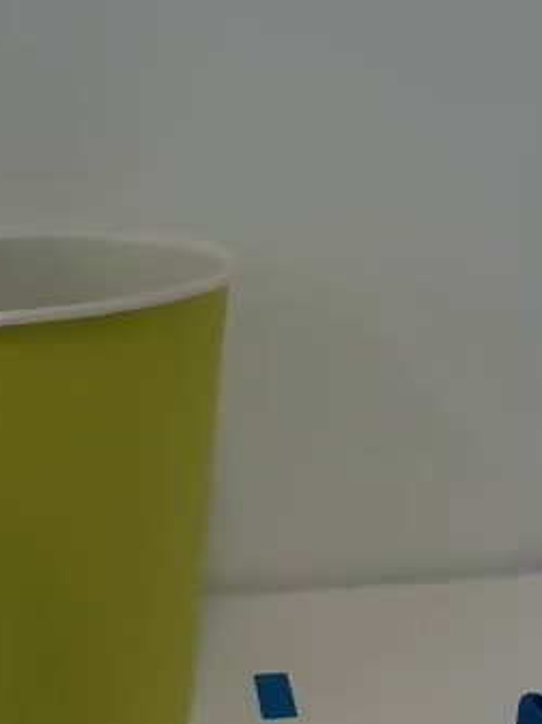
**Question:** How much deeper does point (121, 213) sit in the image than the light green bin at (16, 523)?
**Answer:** approx. 145 mm

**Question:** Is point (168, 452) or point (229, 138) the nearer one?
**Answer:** point (168, 452)

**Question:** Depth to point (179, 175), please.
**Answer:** approx. 444 mm

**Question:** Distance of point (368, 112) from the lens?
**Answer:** approx. 456 mm

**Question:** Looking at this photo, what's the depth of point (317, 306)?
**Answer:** approx. 483 mm

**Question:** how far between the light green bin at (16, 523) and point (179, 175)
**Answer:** approx. 216 mm

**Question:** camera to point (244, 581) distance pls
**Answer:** approx. 533 mm

